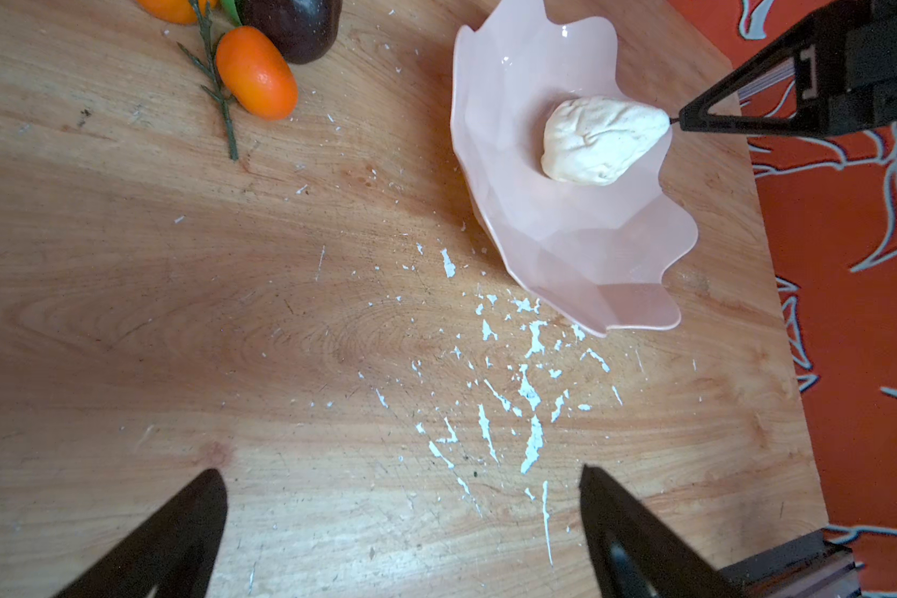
### Sweeping your eyes across from the right edge, would the rough dark avocado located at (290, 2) be seen before or after the midpoint?
after

### To keep clear of the rough dark avocado, which way should the gripper head, left or right, from the camera's view?
right

